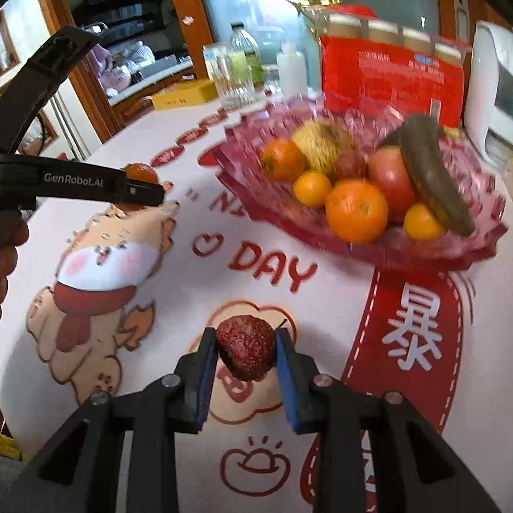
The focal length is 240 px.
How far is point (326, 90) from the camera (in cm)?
32.5
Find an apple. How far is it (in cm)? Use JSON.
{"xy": [391, 178], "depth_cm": 15.8}
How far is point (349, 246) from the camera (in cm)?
11.4
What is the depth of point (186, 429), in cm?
6.6
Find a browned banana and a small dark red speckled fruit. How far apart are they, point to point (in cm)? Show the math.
Browned banana: pixel (434, 174), depth ≈ 11.6 cm
Small dark red speckled fruit: pixel (246, 347), depth ≈ 10.7 cm
Offset across the image ≈ 16.3 cm
Depth offset = 11.6 − 10.7 = 0.9 cm
Total distance = √(offset across the image² + depth offset²) = √(16.3² + 0.9²) = 16.3 cm
